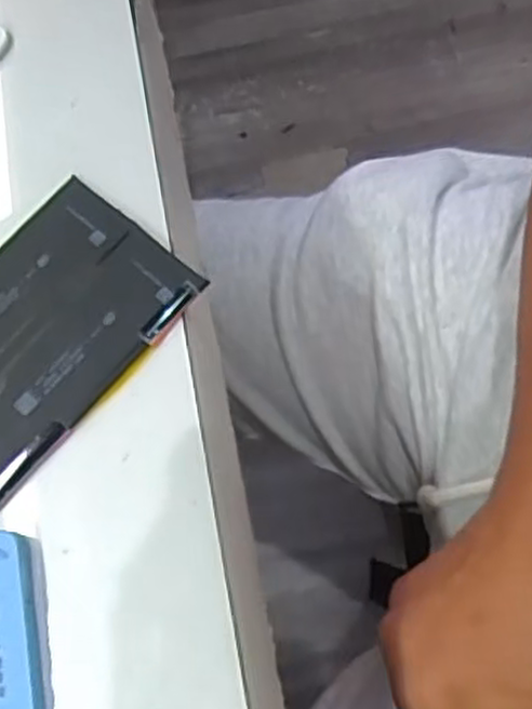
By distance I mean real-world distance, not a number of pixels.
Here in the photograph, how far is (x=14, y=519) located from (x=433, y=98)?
42.13 inches

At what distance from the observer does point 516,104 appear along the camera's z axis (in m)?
1.166

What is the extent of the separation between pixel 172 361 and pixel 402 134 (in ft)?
3.303

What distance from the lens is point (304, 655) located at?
3.209ft

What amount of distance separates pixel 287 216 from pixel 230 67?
853 mm

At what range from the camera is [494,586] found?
0.321 m

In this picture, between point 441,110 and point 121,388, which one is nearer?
point 121,388

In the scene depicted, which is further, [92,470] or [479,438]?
[479,438]

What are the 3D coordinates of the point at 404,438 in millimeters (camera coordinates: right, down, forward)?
(77, 45, 462)

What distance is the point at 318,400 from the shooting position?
0.487 metres

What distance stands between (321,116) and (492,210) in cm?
79.0

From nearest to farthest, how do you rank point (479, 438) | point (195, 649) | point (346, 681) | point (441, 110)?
point (195, 649) < point (479, 438) < point (346, 681) < point (441, 110)

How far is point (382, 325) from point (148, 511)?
22.2 cm

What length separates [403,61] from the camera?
1.214 meters

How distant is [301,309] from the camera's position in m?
0.468

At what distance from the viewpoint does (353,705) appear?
46.1 centimetres

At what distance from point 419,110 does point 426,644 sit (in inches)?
38.68

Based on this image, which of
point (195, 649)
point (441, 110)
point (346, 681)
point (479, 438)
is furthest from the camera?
point (441, 110)

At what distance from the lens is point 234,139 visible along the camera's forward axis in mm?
1221

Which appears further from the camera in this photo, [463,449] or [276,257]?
[276,257]

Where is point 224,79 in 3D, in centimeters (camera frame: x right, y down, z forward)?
(-6.6, -44.0, 125.2)

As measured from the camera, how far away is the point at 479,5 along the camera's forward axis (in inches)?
49.27

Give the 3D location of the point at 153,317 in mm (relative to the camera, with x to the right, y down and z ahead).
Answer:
(-39, -13, 275)
